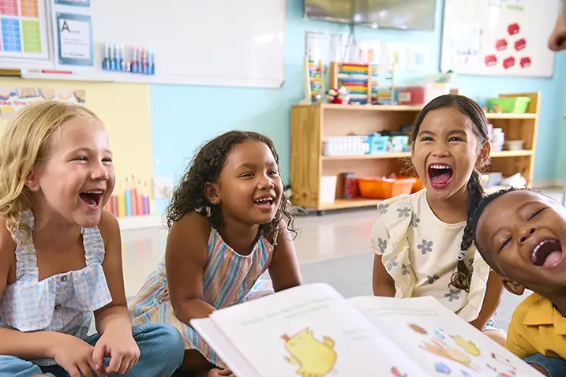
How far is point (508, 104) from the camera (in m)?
3.889
